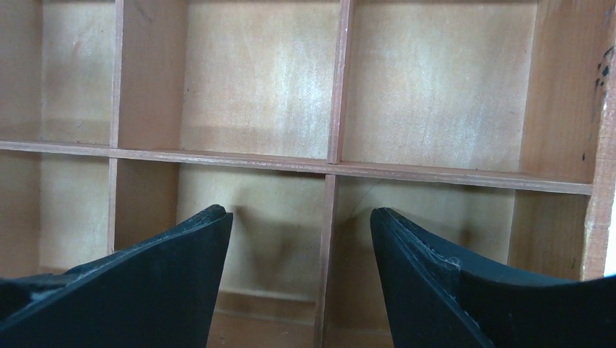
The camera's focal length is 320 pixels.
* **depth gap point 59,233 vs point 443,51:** 0.034m.
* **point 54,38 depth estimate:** 0.175m.
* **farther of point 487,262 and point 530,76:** Point 530,76.
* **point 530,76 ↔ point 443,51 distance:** 0.040m.
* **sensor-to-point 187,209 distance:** 0.169m.
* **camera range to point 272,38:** 0.158m.
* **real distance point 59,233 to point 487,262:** 0.216m.
